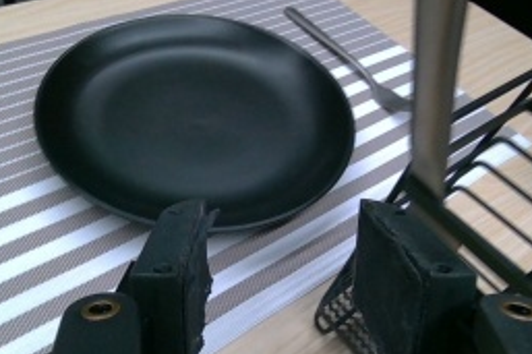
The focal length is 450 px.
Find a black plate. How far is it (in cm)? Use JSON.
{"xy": [193, 110], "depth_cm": 32.3}
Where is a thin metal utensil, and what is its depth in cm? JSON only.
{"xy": [394, 104], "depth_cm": 36.2}
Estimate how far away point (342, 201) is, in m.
0.300
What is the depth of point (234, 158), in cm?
30.2
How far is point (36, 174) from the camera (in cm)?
28.2
